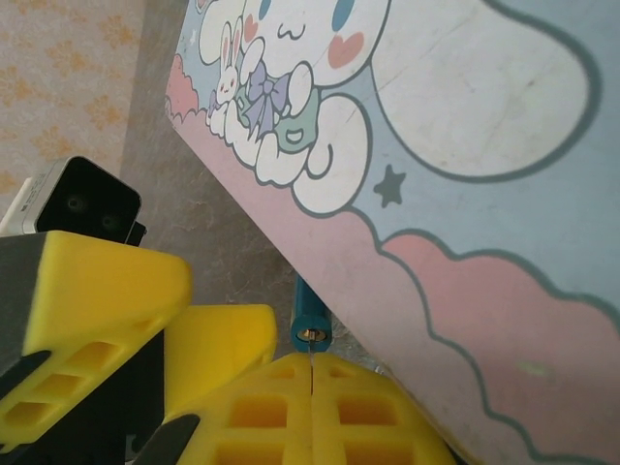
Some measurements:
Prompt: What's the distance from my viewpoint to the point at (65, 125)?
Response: 0.603 meters.

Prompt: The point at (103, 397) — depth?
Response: 0.143 meters.

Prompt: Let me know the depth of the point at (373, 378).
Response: 0.076 meters.

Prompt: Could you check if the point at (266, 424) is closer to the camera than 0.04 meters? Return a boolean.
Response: False

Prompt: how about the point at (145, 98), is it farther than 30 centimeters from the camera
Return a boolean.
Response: True

